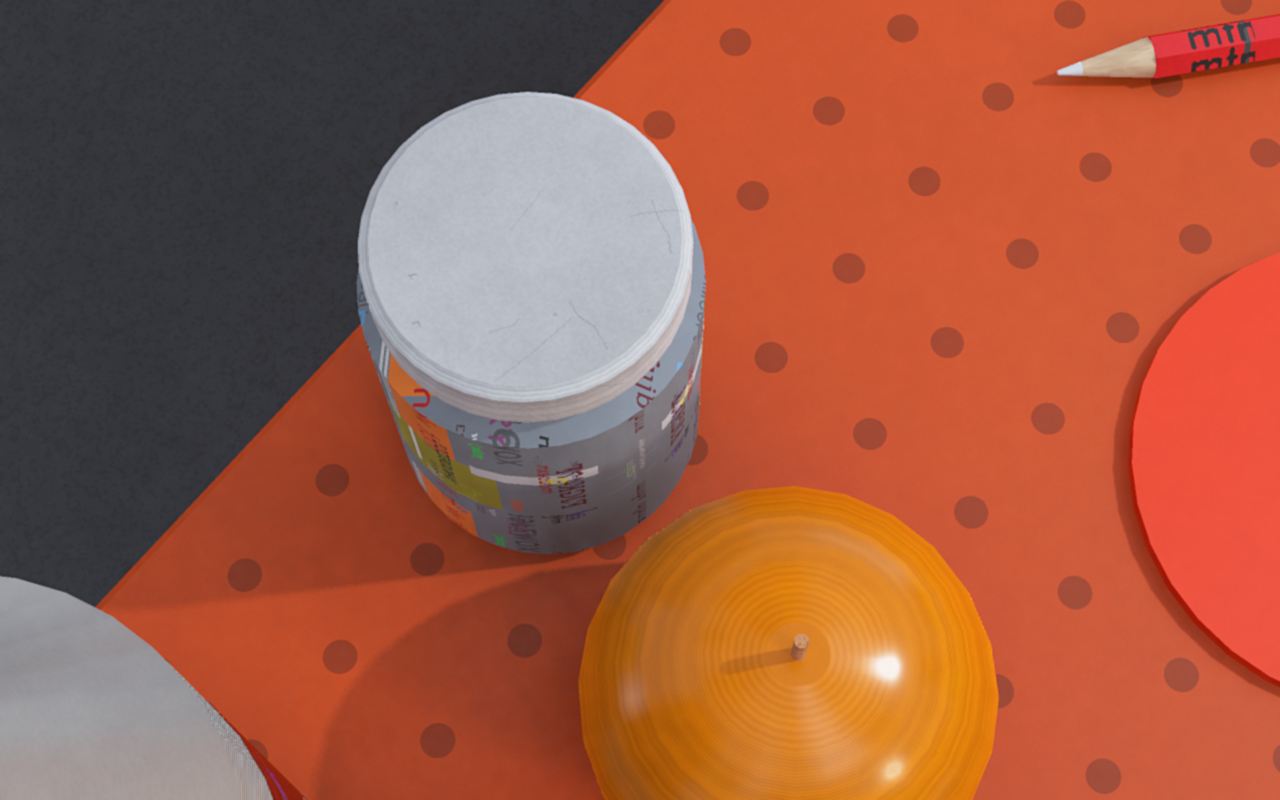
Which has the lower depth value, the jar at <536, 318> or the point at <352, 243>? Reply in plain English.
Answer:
The jar at <536, 318> is nearer the lens.
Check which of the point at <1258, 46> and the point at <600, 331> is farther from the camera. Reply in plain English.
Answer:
the point at <1258, 46>
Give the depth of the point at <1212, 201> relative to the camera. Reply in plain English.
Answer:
It's roughly 49.0 cm from the lens.
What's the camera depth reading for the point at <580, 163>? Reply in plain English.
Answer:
The point at <580, 163> sits about 38.5 cm away.
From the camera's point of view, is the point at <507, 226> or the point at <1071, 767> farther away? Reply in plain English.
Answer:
The point at <1071, 767> is deeper.
